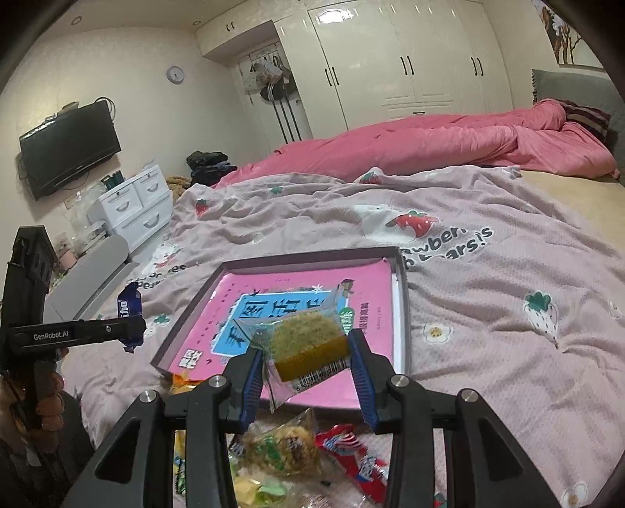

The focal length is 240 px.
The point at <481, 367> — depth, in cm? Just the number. 16.6
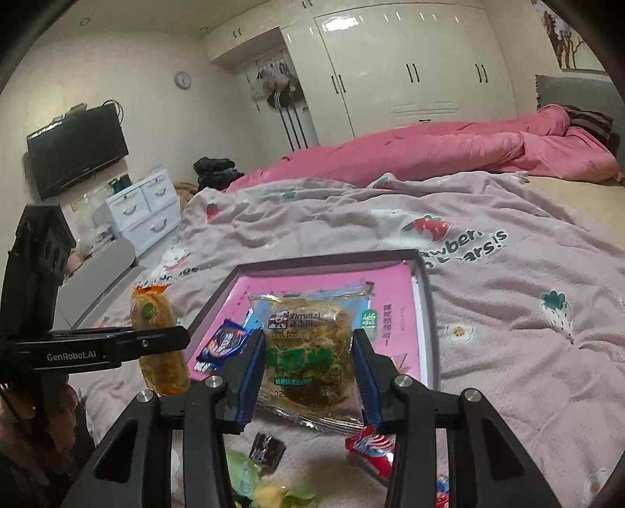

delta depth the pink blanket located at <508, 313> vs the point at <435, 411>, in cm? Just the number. 13.7
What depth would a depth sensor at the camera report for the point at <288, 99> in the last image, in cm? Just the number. 263.3
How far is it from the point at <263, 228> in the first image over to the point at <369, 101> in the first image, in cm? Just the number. 233.0
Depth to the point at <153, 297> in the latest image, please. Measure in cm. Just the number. 15.6
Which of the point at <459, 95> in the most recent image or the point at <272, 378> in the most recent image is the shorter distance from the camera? point at <272, 378> in the most recent image
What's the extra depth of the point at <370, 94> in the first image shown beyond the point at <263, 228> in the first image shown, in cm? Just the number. 138.4
